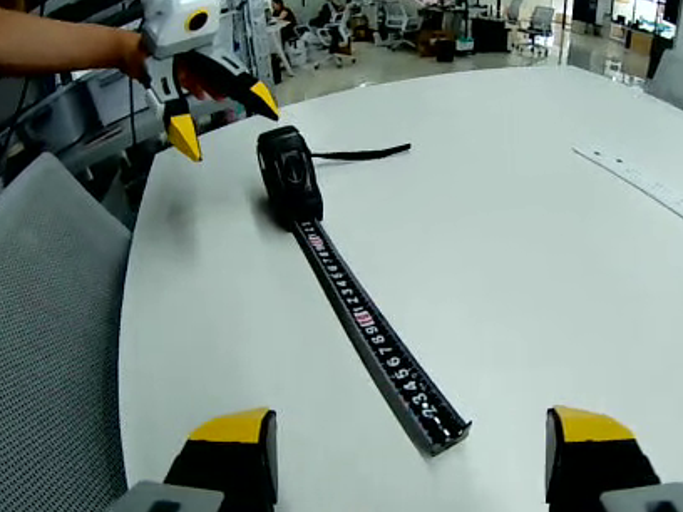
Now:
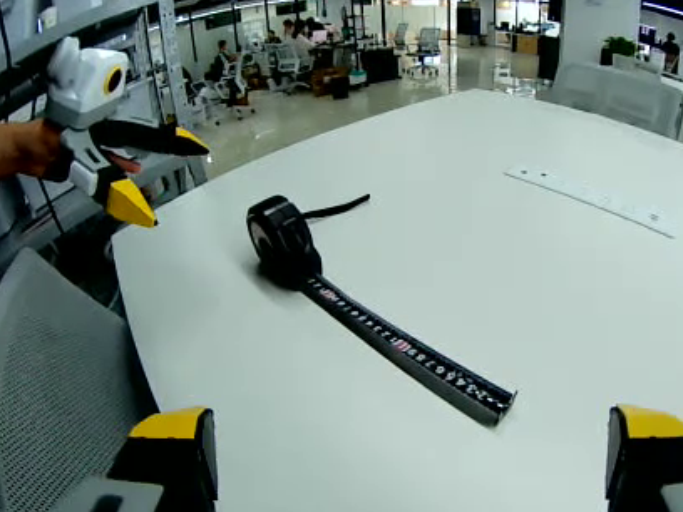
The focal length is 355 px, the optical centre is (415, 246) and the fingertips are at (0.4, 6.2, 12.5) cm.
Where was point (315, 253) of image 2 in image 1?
[316, 194]
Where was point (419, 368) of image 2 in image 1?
[369, 352]
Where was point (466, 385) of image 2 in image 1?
[415, 392]
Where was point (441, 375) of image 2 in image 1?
[390, 369]
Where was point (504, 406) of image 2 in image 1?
[451, 437]
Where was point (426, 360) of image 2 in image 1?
[382, 345]
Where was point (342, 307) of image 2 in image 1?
[323, 258]
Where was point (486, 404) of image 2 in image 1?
[428, 425]
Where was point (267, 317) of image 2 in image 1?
[251, 254]
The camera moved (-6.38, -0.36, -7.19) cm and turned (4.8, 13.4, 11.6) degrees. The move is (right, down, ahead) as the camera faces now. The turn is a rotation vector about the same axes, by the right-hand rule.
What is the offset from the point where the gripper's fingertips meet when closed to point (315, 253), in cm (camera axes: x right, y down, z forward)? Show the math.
In image 1: (316, 194)
Lens distortion: small
With the camera's turn undone = (316, 194) rotated by (-4.8, -13.4, -11.6) degrees = (213, 252)
Shift in x = 213 - 315 = -102 px
Pixels from centre = 213 - 415 = -202 px
Depth = (focal length * move right - pixels from centre * move ahead) / shift = (355 * (-6.38) - (-202) * (-7.19)) / (-102) = (-2264.9 - 1452.38) / (-102) = -3717.28 / (-102) = 36.4 cm
Right of the camera ≈ -10.6 cm
Down from the camera ≈ 0.8 cm
Offset = (right, down, depth) - fingertips = (-10.6, 0.8, 36.4) - (0.4, 6.2, 12.5) = (-11.0, -5.4, 23.9) cm
Between the fingers? no
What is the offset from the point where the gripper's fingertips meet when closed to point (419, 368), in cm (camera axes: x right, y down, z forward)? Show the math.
In image 1: (369, 352)
Lens distortion: small
With the camera's turn undone = (369, 352) rotated by (-4.8, -13.4, -11.6) degrees = (306, 409)
Shift in x = 306 - 419 = -113 px
Pixels from centre = 306 - 415 = -109 px
Depth = (focal length * move right - pixels from centre * move ahead) / shift = (355 * (-6.38) - (-109) * (-7.19)) / (-113) = (-2264.9 - 783.71) / (-113) = -3048.61 / (-113) = 27.0 cm
Right of the camera ≈ 0.3 cm
Down from the camera ≈ 9.7 cm
Offset = (right, down, depth) - fingertips = (0.3, 9.7, 27.0) - (0.4, 6.2, 12.5) = (-0.1, 3.5, 14.5) cm
Between the fingers? no
